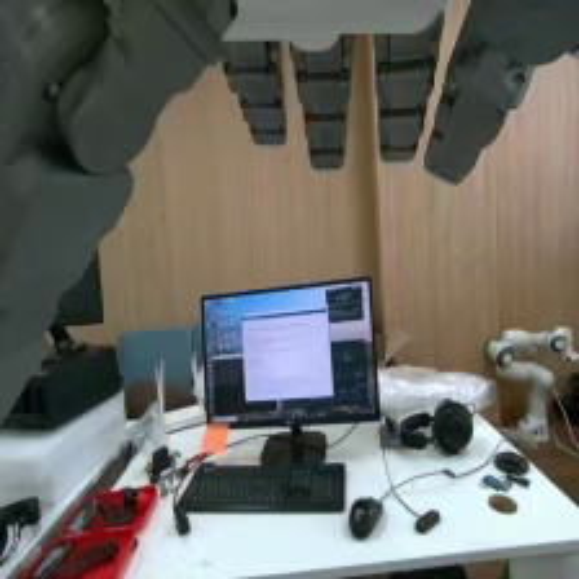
Measured in 3D, the distance from the white desk seen at (259, 549) to the monitor seen at (288, 352) is 426 millimeters.
Measured in 3D, the distance from the spot at (329, 334) to the spot at (461, 505) is 467 millimeters.
Measured in 3D, the distance from the spot at (422, 223) to the spot at (401, 314) is 501 millimeters.
